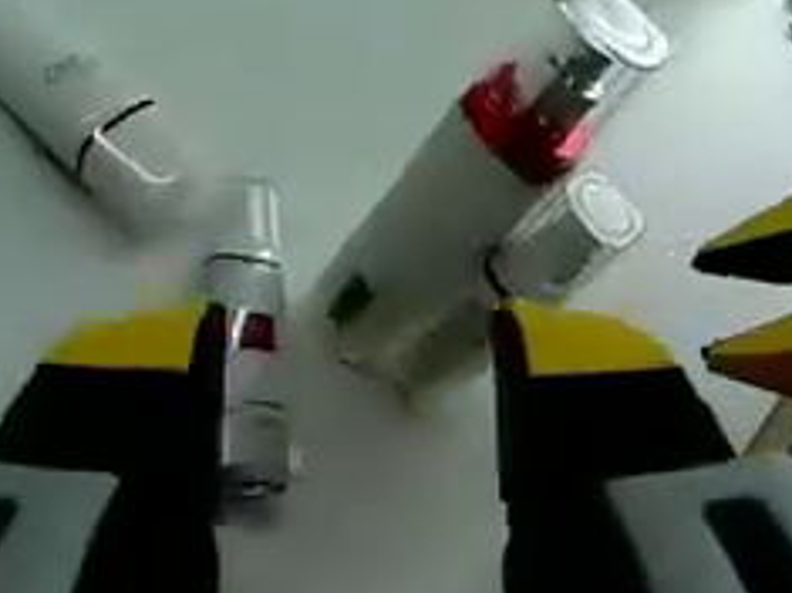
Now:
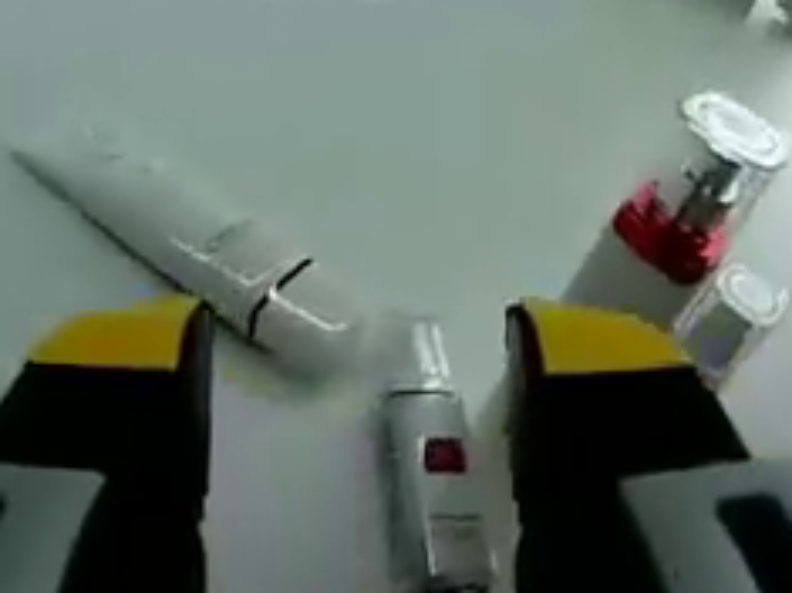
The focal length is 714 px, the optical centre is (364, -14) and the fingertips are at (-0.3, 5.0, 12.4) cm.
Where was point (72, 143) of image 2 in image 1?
out of view
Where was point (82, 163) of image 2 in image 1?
out of view
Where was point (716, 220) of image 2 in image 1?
[575, 117]
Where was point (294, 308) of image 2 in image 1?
[120, 154]
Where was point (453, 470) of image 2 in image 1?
[263, 347]
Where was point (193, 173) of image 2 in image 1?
[47, 2]
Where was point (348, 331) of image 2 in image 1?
[174, 186]
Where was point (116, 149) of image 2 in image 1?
out of view
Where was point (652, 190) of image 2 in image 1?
[509, 72]
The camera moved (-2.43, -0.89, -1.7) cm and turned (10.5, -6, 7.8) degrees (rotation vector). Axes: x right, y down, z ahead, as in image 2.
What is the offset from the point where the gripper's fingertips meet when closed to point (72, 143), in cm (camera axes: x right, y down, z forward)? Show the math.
Same point in image 1: out of view, so can't triangulate
Depth ≈ 33.4 cm
Right of the camera ≈ -14.8 cm
Down from the camera ≈ 7.9 cm
Offset = (right, down, depth) - fingertips = (-14.8, 7.9, 33.4) - (-0.3, 5.0, 12.4) = (-14.5, 2.9, 21.0) cm
Would the fingertips close on that exact spot? no
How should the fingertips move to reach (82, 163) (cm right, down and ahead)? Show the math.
Same point in image 1: out of view, so can't triangulate
Depth ≈ 31.8 cm
Right of the camera ≈ -13.6 cm
Down from the camera ≈ 8.5 cm
Offset = (right, down, depth) - fingertips = (-13.6, 8.5, 31.8) - (-0.3, 5.0, 12.4) = (-13.3, 3.5, 19.4) cm
Would the fingertips close on that exact spot? no
